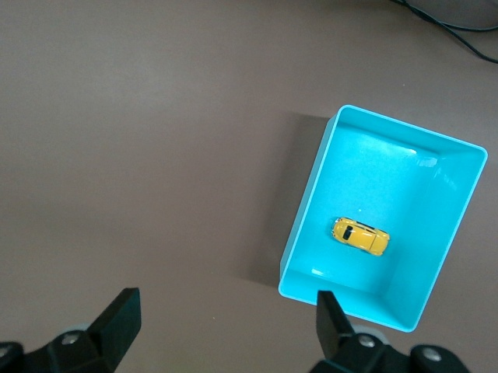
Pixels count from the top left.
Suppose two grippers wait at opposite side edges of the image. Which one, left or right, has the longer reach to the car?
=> left
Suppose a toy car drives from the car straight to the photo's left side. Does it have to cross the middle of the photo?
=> yes
